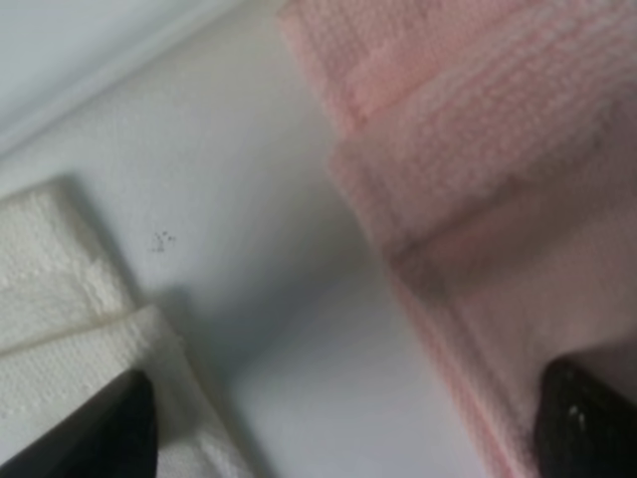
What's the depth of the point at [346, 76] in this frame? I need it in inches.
Its depth is about 4.1 in.
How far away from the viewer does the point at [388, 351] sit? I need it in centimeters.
The depth is 12.2 cm.
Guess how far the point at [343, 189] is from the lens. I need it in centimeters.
Close to 11.0 cm.
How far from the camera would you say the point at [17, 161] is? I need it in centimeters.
About 11.1 cm from the camera.
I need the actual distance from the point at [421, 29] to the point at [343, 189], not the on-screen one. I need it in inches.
The distance is about 1.2 in.
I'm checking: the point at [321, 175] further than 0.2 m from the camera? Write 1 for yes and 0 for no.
0
